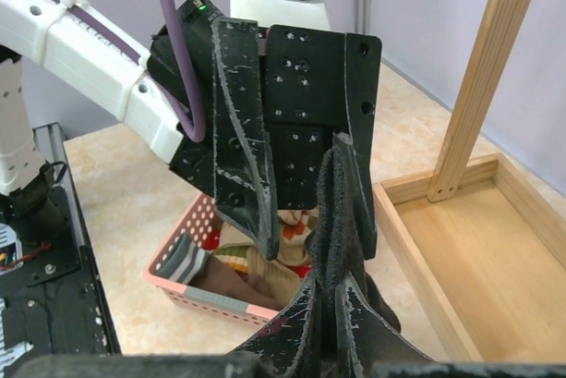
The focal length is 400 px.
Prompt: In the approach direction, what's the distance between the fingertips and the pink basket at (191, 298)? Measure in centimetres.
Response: 15.7 centimetres

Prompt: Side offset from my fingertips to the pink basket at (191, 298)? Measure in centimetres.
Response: left 17.4 centimetres

